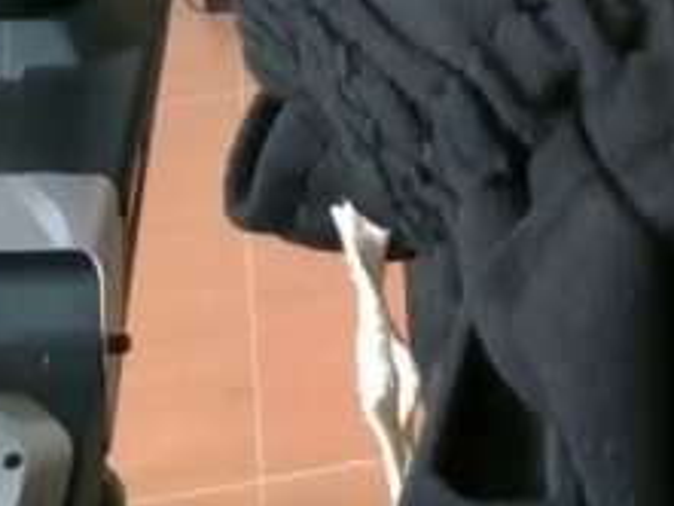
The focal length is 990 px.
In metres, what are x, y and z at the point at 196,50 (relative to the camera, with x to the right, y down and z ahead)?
(-0.267, -0.401, 2.019)

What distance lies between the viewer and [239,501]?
54.03 inches

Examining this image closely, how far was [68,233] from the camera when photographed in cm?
50.3

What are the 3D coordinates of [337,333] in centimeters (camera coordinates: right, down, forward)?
(0.6, 12.3, 151.7)

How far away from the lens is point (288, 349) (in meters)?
1.52

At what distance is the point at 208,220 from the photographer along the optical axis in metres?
1.70

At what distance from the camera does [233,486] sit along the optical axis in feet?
4.55

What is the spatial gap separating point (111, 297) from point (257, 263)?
44.19 inches

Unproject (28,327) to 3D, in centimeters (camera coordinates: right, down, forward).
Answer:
(-14.1, 3.5, 49.7)

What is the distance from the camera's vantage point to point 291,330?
5.056 ft

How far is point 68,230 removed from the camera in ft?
1.65

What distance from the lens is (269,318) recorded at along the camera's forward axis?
5.129ft

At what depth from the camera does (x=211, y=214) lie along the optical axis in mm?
1707
